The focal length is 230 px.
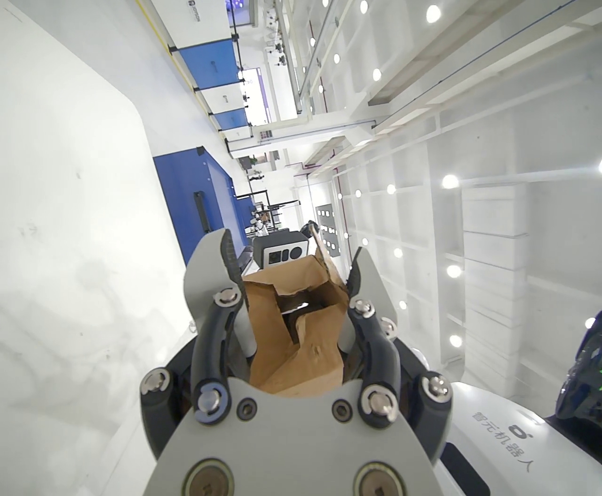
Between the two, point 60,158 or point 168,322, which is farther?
point 168,322

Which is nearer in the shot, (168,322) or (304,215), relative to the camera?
(168,322)

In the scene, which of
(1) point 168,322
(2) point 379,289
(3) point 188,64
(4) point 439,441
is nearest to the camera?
(4) point 439,441

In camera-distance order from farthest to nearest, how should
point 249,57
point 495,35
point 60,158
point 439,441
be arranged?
point 249,57, point 495,35, point 60,158, point 439,441

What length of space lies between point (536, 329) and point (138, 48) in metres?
6.125

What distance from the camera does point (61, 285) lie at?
0.265m

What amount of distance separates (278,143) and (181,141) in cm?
322.9

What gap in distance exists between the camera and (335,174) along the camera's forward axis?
7.377 m

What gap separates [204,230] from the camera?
2.307 feet

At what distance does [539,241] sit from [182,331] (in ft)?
13.385

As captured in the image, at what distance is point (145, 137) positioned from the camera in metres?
0.578

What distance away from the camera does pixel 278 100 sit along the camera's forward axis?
19.767ft

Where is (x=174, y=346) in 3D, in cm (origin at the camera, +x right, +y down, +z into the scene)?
(-27.0, 21.0, 50.1)

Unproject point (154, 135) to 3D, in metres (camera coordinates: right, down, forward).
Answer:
(-1.399, -1.200, 2.196)

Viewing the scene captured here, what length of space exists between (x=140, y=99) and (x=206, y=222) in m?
2.260

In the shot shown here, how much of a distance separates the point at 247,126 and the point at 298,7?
310.5 cm

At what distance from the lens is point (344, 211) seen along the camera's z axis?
24.121 feet

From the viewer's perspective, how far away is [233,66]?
386.1 cm

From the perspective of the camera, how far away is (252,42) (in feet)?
17.338

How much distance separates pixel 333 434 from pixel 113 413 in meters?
0.394

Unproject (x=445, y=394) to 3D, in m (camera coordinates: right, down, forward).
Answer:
(0.050, 0.046, 0.070)

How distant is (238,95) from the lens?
4.643 metres

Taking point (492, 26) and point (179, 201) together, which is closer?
point (179, 201)
